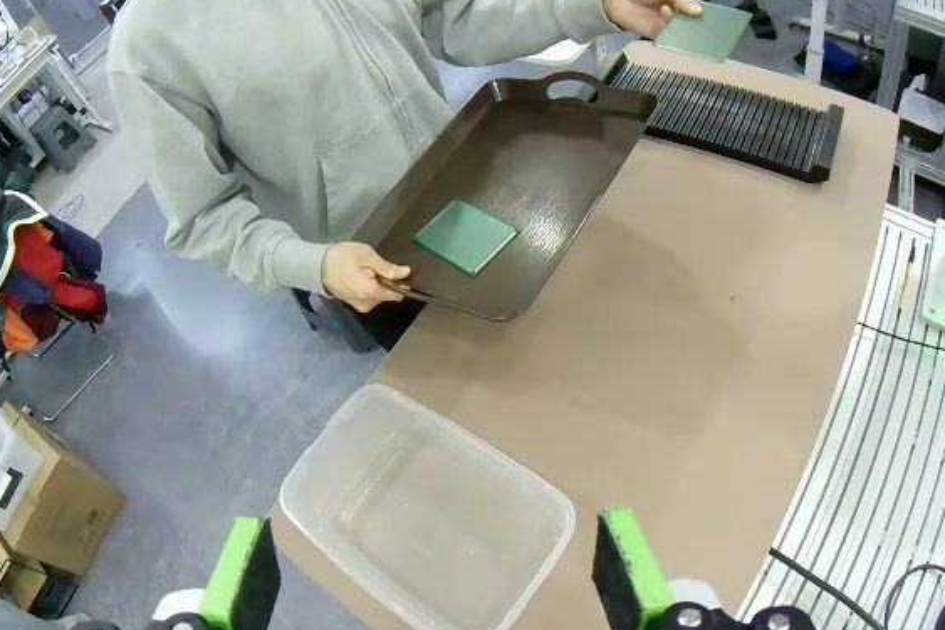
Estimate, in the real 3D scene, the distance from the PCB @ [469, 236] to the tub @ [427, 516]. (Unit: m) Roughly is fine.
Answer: 0.36
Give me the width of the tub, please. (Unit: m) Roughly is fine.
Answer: 0.22
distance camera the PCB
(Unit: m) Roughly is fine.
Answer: 0.76
